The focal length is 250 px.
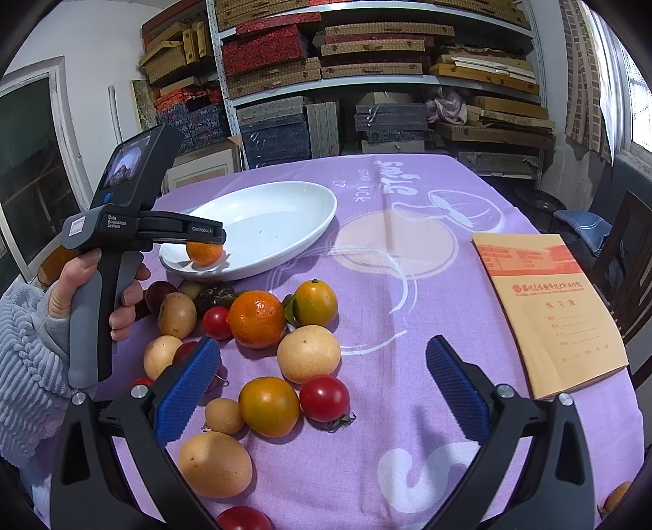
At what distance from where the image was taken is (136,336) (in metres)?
0.217

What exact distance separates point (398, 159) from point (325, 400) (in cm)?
62.9

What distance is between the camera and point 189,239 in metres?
0.181

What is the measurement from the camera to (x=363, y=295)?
0.226 meters

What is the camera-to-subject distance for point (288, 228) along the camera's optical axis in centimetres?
33.8

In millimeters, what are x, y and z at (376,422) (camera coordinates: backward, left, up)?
(-134, -34, -97)

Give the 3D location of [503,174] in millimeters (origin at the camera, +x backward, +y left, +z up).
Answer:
(-1060, -1018, 526)

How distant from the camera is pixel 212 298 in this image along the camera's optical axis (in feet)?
0.728

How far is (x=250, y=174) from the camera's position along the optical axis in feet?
2.199

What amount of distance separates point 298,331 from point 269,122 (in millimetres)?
1394

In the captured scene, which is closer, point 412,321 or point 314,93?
point 412,321

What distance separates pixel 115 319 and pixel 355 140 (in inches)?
58.43

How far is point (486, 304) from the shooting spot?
19.2 cm

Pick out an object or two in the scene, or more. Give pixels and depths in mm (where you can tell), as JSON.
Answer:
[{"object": "pale round fruit", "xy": [308, 354], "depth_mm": 154}, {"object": "purple tablecloth", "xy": [407, 334], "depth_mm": 185}, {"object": "grey knitted sleeve", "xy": [20, 367]}, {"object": "tan booklet", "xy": [546, 309]}, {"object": "red tomato", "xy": [324, 398], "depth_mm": 130}]

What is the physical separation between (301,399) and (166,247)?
0.287 m

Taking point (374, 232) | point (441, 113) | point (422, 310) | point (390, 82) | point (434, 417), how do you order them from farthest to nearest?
1. point (441, 113)
2. point (390, 82)
3. point (374, 232)
4. point (422, 310)
5. point (434, 417)

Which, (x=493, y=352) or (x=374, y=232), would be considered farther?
(x=374, y=232)

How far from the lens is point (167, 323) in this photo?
0.192 meters
